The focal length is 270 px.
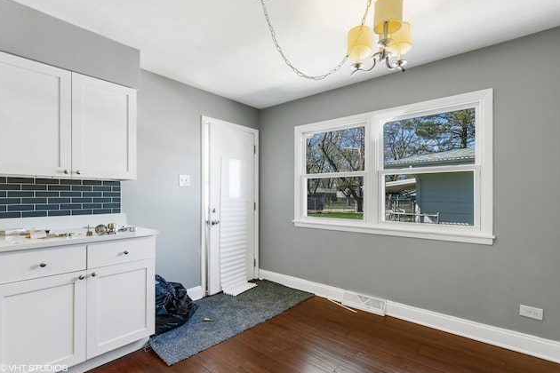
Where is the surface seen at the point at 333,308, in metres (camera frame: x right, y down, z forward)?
(0.57, 1.30, 2.87)

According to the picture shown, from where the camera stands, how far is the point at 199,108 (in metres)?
3.14

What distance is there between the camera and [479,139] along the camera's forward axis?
91.2 inches

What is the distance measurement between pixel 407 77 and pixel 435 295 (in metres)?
2.06

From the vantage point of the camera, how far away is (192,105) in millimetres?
3065

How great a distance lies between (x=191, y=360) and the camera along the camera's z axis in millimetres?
1971

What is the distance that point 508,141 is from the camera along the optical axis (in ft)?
7.07

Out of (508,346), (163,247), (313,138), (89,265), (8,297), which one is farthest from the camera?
(313,138)

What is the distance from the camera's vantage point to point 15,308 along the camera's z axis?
152cm

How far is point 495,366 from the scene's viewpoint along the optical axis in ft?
6.26

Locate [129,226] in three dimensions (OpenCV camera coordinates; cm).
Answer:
(-135, 35, 241)

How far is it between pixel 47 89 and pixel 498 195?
11.4 ft

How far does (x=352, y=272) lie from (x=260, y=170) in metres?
1.83

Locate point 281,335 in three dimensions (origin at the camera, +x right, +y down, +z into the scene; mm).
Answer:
(11, 1284, 2328)

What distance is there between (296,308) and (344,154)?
180 centimetres

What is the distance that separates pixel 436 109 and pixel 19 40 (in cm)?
325

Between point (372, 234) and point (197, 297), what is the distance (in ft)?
6.74

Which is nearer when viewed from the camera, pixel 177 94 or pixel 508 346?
pixel 508 346

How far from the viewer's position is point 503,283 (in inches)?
85.0

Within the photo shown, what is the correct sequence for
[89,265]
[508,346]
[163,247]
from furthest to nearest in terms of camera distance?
[163,247] > [508,346] > [89,265]

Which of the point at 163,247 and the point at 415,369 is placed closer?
the point at 415,369

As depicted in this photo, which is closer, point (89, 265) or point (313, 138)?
point (89, 265)

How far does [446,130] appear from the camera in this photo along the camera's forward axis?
8.20 ft
